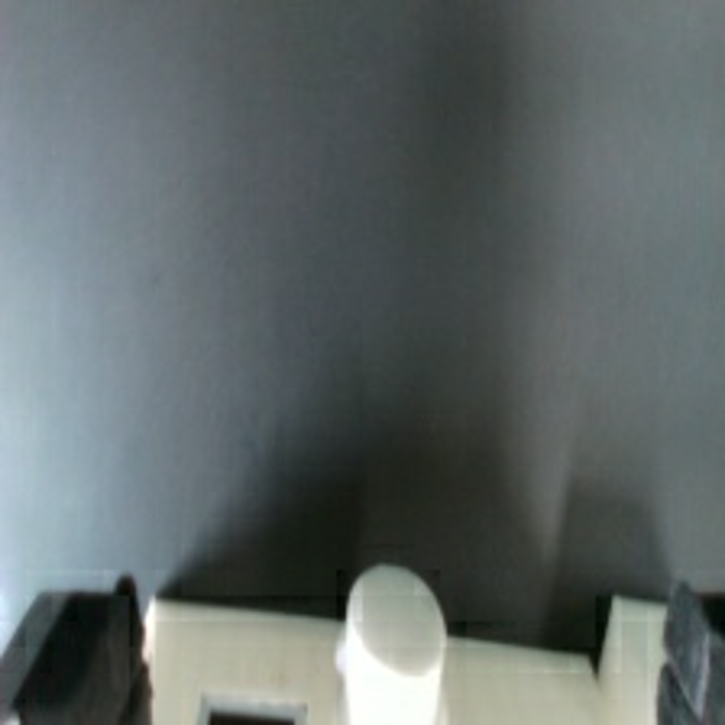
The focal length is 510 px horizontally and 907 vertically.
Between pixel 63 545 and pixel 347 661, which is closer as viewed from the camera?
pixel 347 661

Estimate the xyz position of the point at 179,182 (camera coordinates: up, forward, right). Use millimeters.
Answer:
(22, 116, -43)

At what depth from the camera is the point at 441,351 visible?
12.5 cm

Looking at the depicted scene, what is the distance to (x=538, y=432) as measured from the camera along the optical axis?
0.428 feet

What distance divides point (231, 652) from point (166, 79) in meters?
0.080

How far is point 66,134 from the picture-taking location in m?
0.113

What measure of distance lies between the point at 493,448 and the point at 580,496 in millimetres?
25

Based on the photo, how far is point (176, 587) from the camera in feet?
0.453

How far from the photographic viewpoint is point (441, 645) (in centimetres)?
10.3

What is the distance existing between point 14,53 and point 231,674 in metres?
0.093

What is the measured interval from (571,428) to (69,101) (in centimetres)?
12.6

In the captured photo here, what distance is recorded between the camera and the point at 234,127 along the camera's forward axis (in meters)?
0.114

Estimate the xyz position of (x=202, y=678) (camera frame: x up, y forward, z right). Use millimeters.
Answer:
(-45, 127, -41)

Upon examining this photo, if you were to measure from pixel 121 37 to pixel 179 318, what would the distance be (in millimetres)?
37

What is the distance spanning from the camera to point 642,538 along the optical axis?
138mm

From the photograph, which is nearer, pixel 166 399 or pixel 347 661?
pixel 347 661

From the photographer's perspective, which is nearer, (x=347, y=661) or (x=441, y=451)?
(x=347, y=661)

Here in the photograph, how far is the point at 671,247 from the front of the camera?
4.78 inches

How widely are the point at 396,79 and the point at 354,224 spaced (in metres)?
0.020

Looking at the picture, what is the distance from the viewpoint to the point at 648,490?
135mm

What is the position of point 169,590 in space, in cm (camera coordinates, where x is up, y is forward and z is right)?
(-3.5, 13.8, -5.3)
